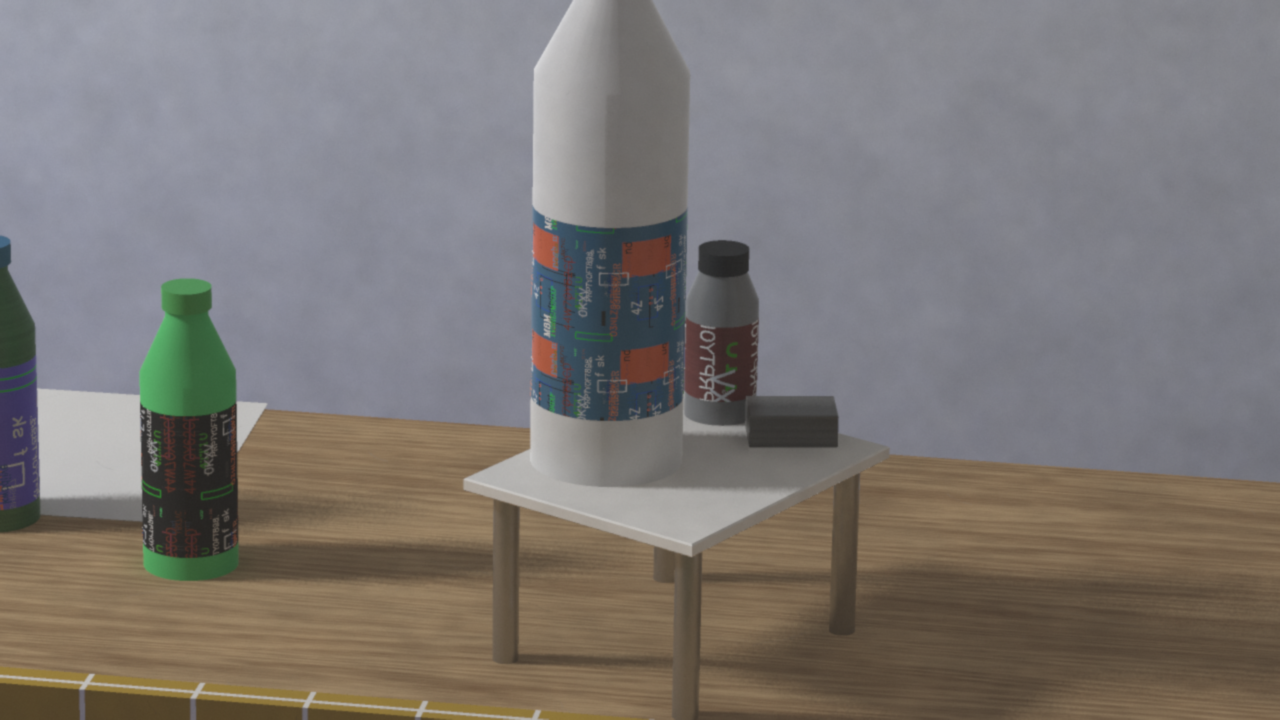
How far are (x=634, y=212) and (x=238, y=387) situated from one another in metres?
0.905

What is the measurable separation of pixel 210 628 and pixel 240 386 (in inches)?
28.39

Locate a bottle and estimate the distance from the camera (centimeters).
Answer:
(721, 336), 270.8 centimeters

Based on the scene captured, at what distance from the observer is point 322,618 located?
107.72 inches

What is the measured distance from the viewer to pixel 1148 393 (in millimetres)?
3315

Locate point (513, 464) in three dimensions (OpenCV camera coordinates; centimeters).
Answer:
(-7.3, 6.0, 266.1)

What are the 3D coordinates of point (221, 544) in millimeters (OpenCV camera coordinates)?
(-252, 111, 2788)

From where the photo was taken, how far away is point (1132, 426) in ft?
10.909

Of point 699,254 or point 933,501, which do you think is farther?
point 933,501

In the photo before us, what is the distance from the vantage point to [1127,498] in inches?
115.81

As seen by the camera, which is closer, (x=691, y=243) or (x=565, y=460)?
(x=565, y=460)

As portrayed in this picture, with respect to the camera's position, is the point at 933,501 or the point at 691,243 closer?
the point at 933,501

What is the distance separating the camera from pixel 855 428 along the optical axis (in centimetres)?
335.9

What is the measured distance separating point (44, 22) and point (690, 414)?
0.822 m

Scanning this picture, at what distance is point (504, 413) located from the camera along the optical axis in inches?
133.83

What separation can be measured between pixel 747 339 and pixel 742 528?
16.5cm

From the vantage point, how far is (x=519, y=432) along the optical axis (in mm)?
3035

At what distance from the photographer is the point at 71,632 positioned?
271.0cm
